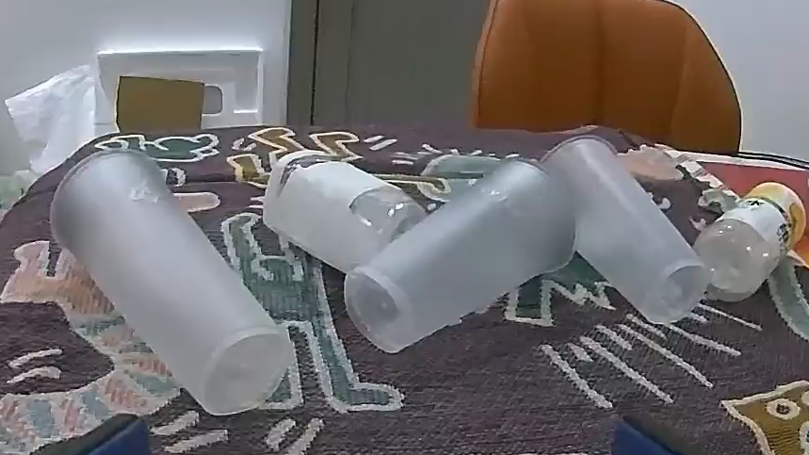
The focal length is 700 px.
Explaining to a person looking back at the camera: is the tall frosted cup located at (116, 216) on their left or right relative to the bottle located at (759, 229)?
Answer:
Right.
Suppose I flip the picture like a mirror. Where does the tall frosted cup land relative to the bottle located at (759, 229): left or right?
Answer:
Right.
